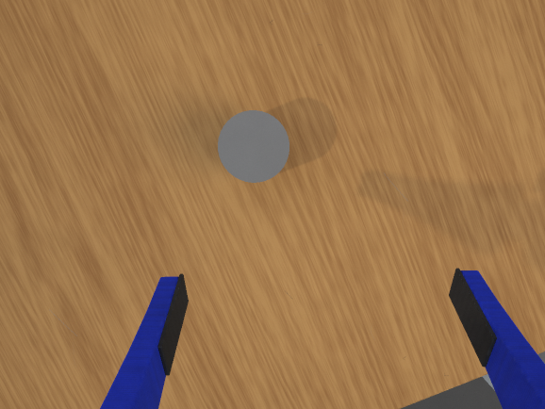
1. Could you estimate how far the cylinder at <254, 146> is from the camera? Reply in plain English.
18.2 cm, roughly.
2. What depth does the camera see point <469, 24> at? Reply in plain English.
The depth is 20.3 cm.
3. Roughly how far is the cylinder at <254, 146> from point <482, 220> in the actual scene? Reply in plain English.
roughly 12.7 cm
